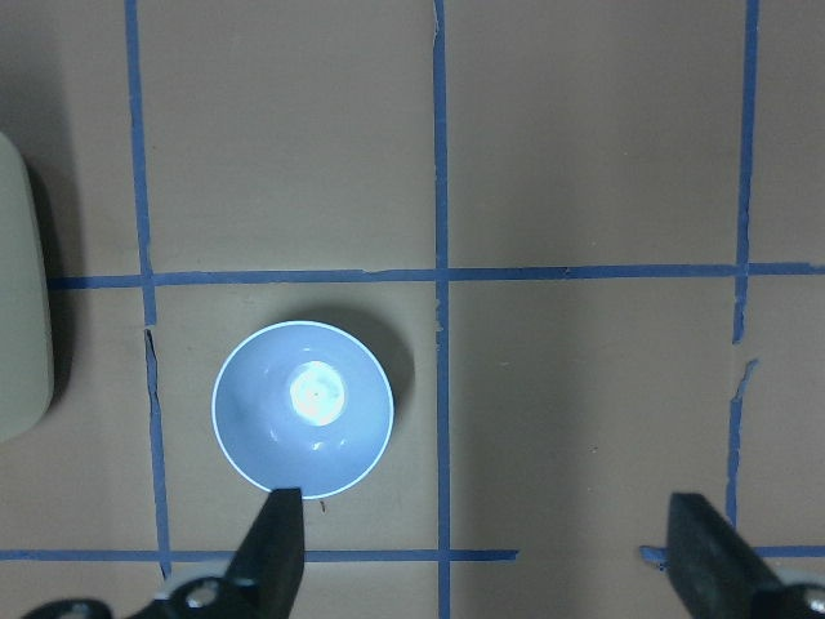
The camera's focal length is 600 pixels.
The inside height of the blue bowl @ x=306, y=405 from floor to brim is 1.7 inches.
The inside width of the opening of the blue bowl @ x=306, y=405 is 5.0 inches.
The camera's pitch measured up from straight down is 7°.
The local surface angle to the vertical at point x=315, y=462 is 37°.
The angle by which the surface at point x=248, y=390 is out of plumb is 41°.
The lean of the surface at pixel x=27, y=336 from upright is 16°.
